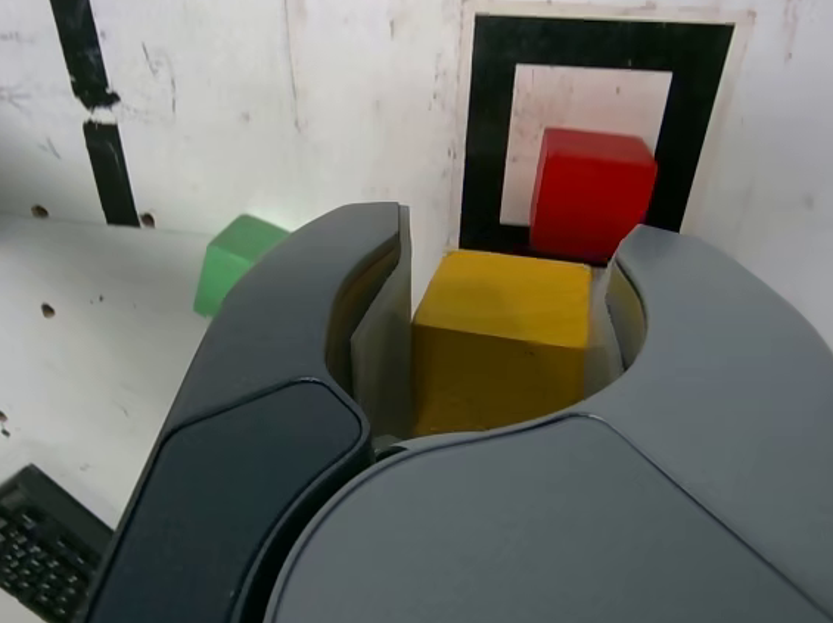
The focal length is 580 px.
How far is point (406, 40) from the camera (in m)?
0.237
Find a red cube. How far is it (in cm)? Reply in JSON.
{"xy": [596, 177], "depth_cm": 20.7}
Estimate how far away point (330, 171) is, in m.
0.271
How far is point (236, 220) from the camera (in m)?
0.283
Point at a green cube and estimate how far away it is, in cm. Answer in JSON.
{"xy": [242, 243], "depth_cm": 26.5}
